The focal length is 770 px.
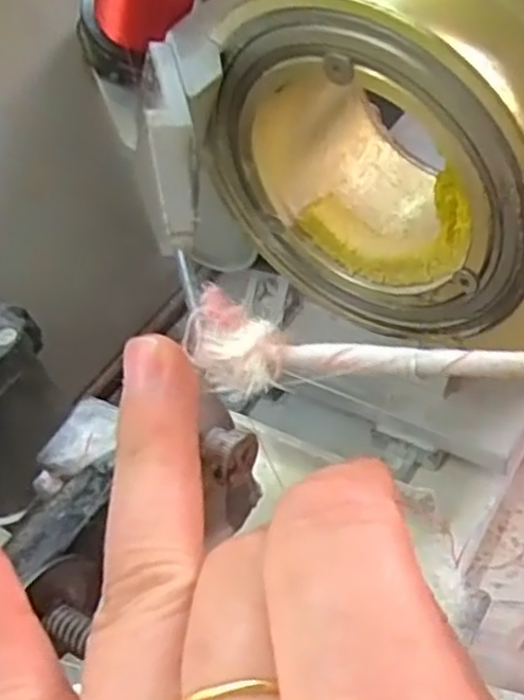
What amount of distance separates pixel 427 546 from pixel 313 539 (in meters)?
0.158

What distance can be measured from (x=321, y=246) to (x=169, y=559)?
111 mm

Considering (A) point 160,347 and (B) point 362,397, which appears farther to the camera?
(B) point 362,397

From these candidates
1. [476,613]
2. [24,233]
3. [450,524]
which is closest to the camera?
[476,613]

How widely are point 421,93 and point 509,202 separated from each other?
0.029m

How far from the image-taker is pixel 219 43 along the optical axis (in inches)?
6.96

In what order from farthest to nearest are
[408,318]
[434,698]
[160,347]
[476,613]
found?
[476,613] > [408,318] > [160,347] > [434,698]

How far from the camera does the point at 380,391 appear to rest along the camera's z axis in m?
0.275

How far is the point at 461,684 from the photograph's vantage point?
94 millimetres

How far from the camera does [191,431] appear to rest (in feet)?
0.453

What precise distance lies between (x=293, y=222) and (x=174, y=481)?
100 mm

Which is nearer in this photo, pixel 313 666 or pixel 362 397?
pixel 313 666

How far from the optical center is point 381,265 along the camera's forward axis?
20.2 centimetres

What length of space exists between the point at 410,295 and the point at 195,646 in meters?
0.118

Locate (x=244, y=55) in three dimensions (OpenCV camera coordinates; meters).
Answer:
(-0.003, -0.065, 0.176)

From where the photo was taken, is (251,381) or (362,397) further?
(362,397)

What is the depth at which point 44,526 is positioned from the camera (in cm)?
15.5

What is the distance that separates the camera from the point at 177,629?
11.7cm

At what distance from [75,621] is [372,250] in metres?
0.115

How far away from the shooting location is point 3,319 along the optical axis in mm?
237

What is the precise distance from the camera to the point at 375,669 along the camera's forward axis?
9.2 centimetres

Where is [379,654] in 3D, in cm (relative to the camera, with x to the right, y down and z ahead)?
(1.5, 3.8, 9.3)

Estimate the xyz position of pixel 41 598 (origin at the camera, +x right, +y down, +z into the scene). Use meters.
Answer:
(-0.041, 0.047, 0.149)
